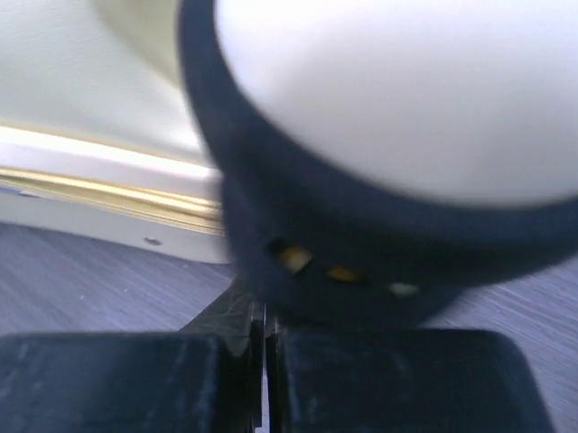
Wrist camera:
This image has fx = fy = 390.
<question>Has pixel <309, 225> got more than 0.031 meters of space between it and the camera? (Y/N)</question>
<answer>Y</answer>
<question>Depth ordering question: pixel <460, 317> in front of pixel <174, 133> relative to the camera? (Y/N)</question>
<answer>N</answer>
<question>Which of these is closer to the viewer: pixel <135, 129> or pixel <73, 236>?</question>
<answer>Pixel <135, 129></answer>
